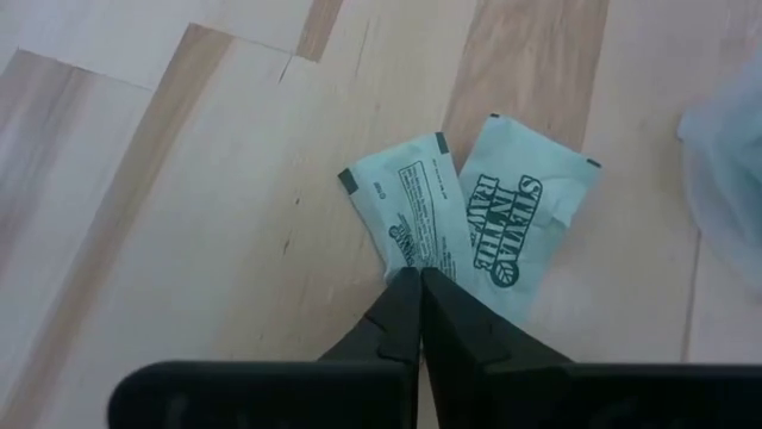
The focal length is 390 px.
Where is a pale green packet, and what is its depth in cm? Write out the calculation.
Pixel: (528, 178)
Endpoints: (477, 276), (547, 138)
Size in the image = √((547 − 477)² + (276 − 138)²) = 155 px
Actual size ≈ 4.7 cm
Distance from the camera = focal length × actual size ÷ size in the image = 390 × 4.7 ÷ 155 = 11.8 cm
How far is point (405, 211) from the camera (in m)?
0.11
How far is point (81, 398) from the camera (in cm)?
10.0
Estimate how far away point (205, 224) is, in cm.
11.1
